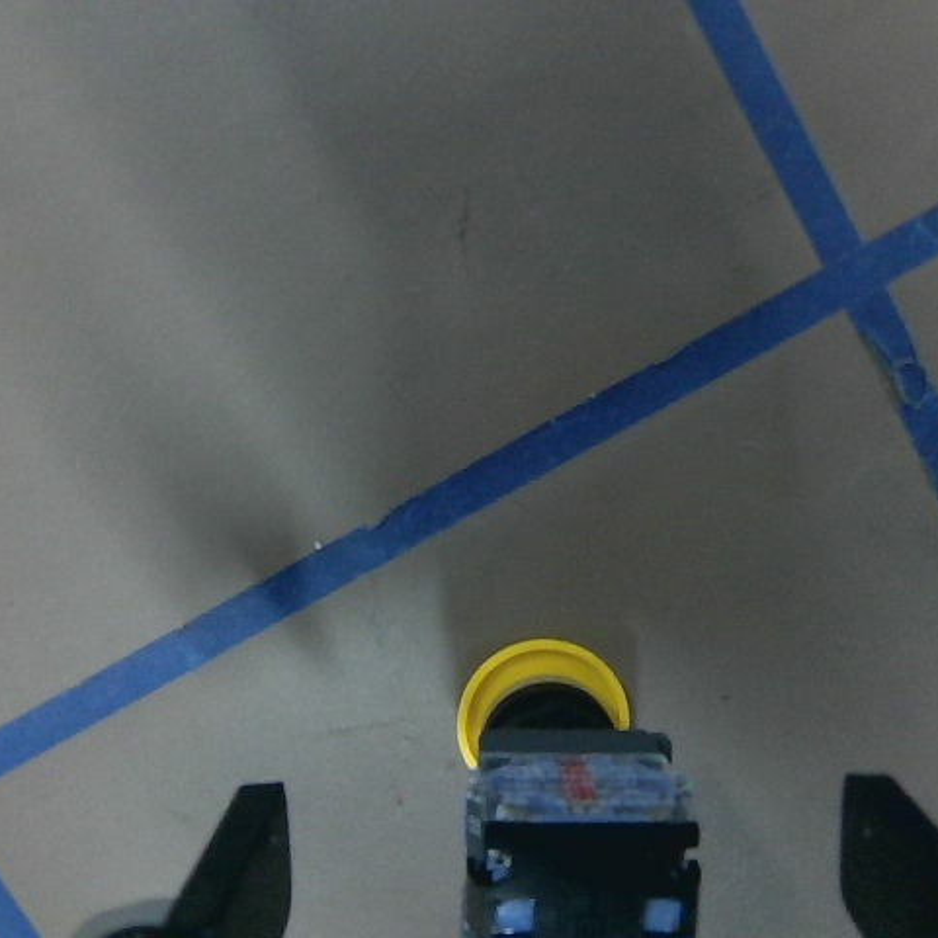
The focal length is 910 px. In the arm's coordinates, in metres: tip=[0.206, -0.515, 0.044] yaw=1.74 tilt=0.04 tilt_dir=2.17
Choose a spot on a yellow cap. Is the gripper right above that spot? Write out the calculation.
Yellow cap: at (532, 663)
Spot straight below the gripper: (558, 797)
Offset right in the picture: about -0.001 m
Offset up in the picture: about 0.011 m
Picture right, in the arm's axes = (cos(yaw), sin(yaw)) = (cos(1.74), sin(1.74)) = (-0.168, 0.986)
Picture up, in the arm's axes = (-sin(yaw), cos(yaw)) = (-0.986, -0.168)
Move = offset right * picture right + offset up * picture up = -0.001 * (-0.168, 0.986) + 0.011 * (-0.986, -0.168) = (-0.011, -0.003) m
Target = tip + move = (0.206, -0.515) + (-0.011, -0.003) = (0.195, -0.518) m
Length of the move = sqrt((-0.011)^2 + (-0.003)^2) = 0.011 m
Lined up (within 0.02 m)? 0.011 < 0.02, so yes
